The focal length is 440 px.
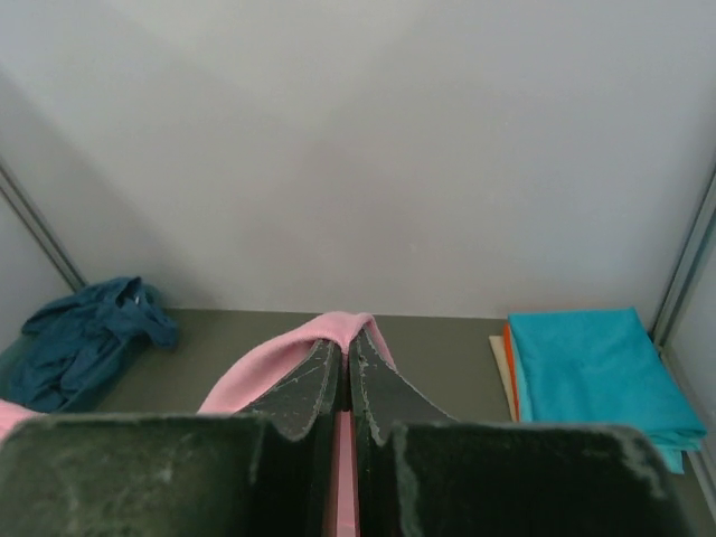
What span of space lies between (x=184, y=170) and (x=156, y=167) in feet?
0.177

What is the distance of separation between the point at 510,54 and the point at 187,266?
0.707 meters

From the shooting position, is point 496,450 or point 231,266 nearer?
point 496,450

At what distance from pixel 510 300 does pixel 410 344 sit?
0.658ft

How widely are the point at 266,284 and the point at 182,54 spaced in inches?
17.30

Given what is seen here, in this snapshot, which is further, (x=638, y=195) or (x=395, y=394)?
(x=638, y=195)

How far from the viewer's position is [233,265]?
2.891 ft

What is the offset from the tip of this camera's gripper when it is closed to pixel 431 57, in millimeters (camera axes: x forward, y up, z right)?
(420, 301, 99)

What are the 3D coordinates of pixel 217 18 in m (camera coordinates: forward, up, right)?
(0.589, 0.344, -0.191)

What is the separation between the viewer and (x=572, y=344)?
2.199ft

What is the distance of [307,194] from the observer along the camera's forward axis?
741 millimetres

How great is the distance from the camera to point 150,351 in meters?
0.906

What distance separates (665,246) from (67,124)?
1.001 meters

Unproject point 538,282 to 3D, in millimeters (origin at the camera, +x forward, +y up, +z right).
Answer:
(763, -18, 315)

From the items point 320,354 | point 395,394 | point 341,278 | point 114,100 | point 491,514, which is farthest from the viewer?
point 341,278

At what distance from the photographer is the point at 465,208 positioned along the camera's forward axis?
70.1 cm

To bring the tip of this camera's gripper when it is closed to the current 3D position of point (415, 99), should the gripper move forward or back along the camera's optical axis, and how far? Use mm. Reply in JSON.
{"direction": "forward", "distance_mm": 458}

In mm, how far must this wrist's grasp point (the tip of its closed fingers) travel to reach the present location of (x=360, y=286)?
703

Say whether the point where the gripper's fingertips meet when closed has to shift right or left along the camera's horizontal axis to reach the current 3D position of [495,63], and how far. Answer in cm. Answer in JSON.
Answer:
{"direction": "right", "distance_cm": 18.0}

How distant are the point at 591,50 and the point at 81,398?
985mm

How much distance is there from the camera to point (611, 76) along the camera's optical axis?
1.779ft

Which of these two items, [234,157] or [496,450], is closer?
[496,450]

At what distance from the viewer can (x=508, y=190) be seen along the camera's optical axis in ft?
2.189

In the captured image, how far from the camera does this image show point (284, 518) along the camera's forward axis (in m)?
0.040

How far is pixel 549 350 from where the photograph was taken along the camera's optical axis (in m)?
0.662

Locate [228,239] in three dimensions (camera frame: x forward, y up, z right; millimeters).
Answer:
(839, 62, -247)

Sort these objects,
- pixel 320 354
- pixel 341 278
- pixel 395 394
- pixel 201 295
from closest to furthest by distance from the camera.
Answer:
pixel 395 394, pixel 320 354, pixel 341 278, pixel 201 295
